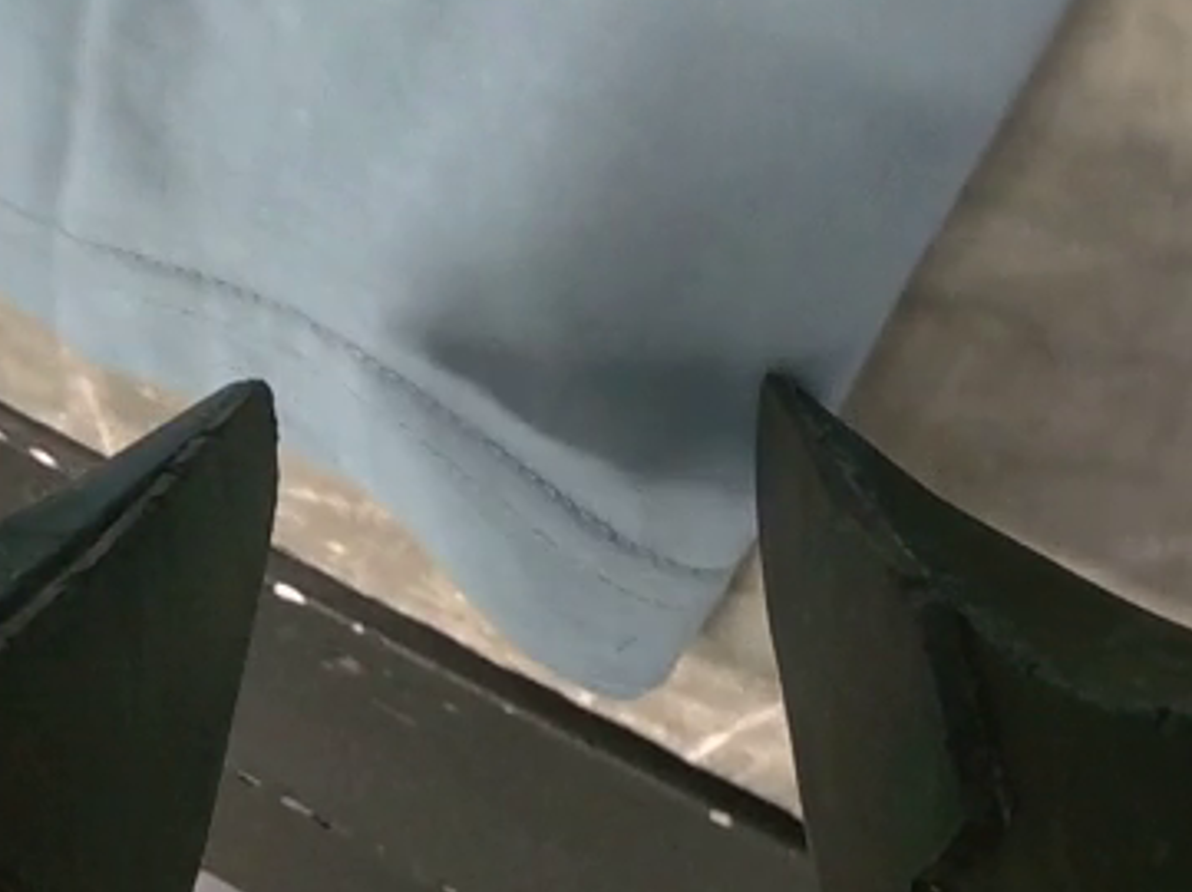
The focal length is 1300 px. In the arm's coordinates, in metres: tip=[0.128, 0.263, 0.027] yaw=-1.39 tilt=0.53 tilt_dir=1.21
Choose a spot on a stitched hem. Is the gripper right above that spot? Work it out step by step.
Stitched hem: at (599, 566)
Where the gripper would land: (552, 368)
Error right in the picture ≈ 0.007 m
Error up in the picture ≈ -0.030 m
Picture right, in the arm's axes = (cos(yaw), sin(yaw)) = (cos(-1.39), sin(-1.39)) = (0.180, -0.984)
Picture up, in the arm's axes = (-sin(yaw), cos(yaw)) = (0.984, 0.180)
Move = error right × picture right + error up × picture up = 0.007 × (0.180, -0.984) + (-0.030) × (0.984, 0.180) = (-0.028, -0.012) m
Goal = tip + move = (0.128, 0.263) + (-0.028, -0.012) = (0.100, 0.251) m
Distance to move = √((-0.028)² + (-0.012)²) = 0.030 m
Lined up (within 0.02 m)? 0.030 ≥ 0.02, so no
